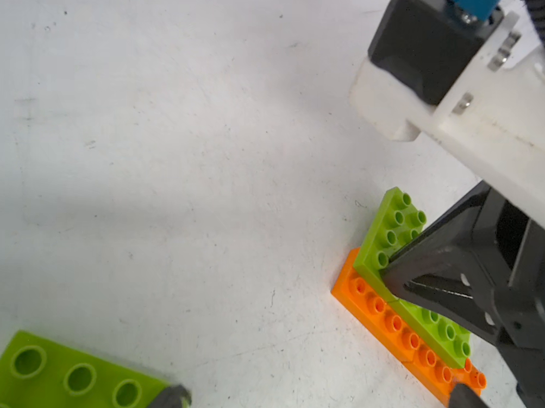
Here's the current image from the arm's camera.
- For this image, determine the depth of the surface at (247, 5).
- approx. 236 mm
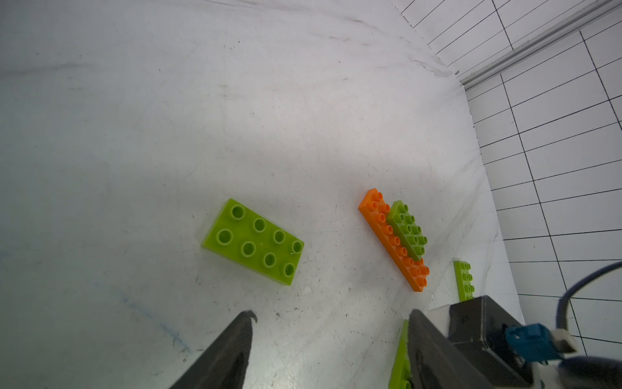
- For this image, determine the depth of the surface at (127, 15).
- approx. 134 mm
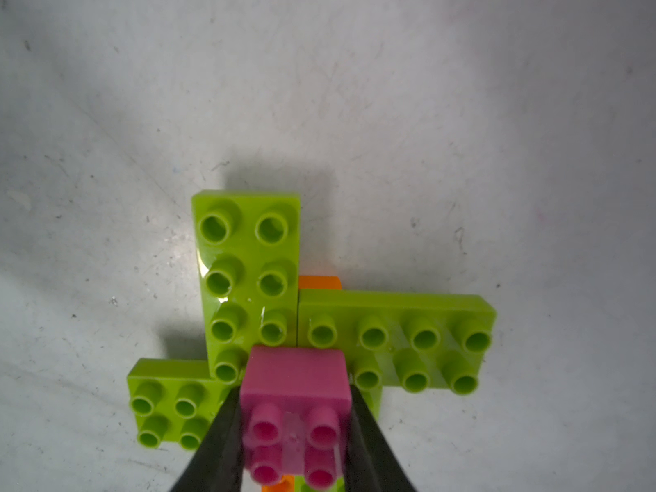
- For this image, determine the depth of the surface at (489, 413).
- approx. 138 mm
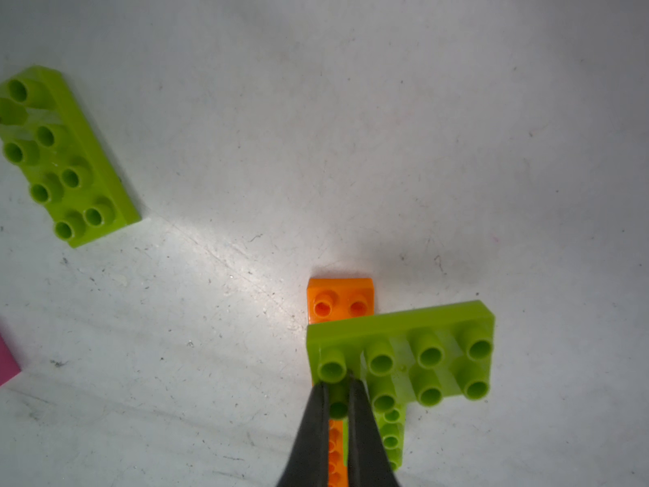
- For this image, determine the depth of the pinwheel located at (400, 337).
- approx. 91 mm
